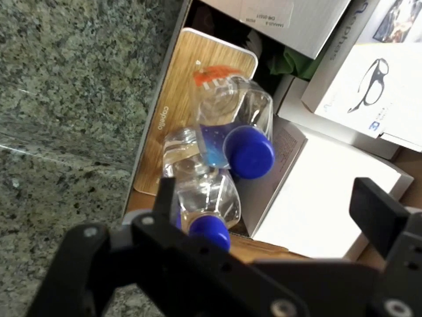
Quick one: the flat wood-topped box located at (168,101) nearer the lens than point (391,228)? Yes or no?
no
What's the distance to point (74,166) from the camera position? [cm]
44 centimeters.
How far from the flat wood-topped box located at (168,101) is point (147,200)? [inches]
Somewhere around 5 inches.
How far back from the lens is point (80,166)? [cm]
The depth is 44 centimeters.
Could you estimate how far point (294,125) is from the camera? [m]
I'd estimate 0.38 meters.
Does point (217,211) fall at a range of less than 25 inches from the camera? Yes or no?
yes
